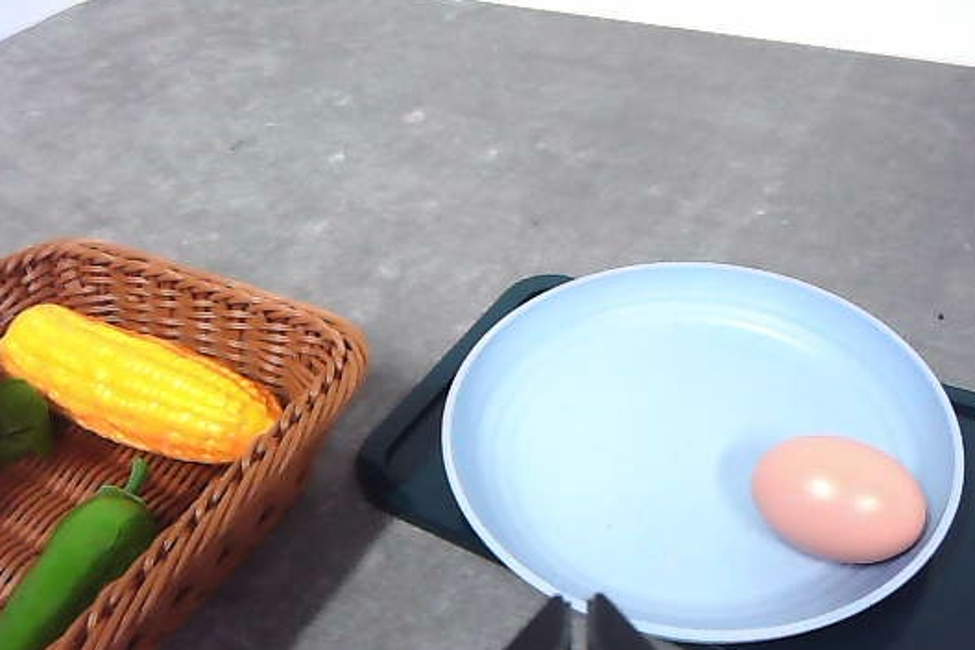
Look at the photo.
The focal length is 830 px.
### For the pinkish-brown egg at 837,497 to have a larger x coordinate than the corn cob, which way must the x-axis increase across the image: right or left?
Right

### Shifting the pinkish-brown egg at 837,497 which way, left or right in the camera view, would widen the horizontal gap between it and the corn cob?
Right

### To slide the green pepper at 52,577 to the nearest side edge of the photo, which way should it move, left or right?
Left

